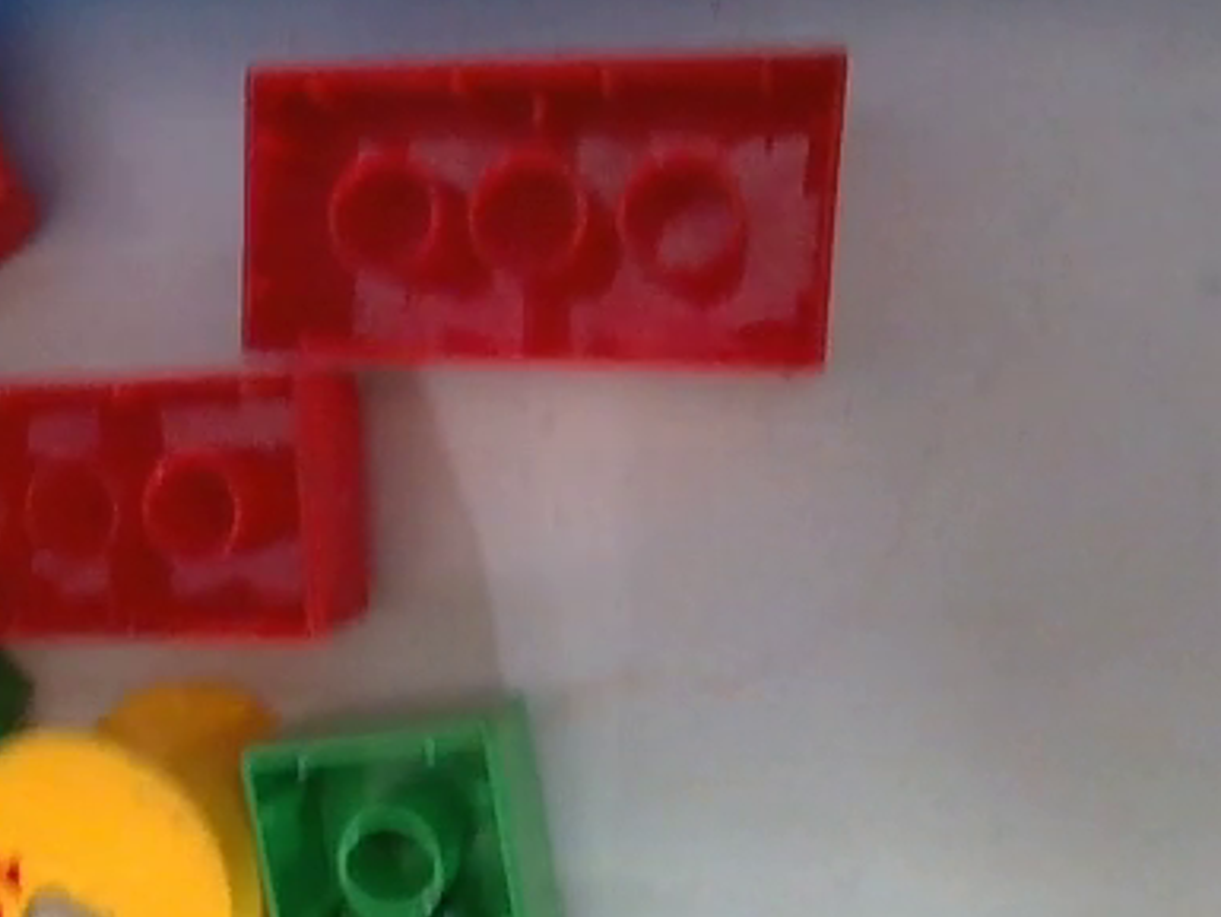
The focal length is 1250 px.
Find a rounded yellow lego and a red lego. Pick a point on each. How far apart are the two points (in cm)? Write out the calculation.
Rounded yellow lego: pixel (90, 877), depth ≈ 14.6 cm
Red lego: pixel (499, 211), depth ≈ 13.5 cm
Offset in the image plane ≈ 8.8 cm
Depth offset = 14.6 − 13.5 = 1.1 cm
Total distance = √(offset in the image plane² + depth offset²) = √(8.8² + 1.1²) = 8.9 cm
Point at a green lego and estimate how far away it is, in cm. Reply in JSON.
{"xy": [407, 845], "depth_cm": 15.2}
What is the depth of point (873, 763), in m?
0.152
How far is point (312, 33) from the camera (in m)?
0.157
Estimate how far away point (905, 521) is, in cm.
14.7
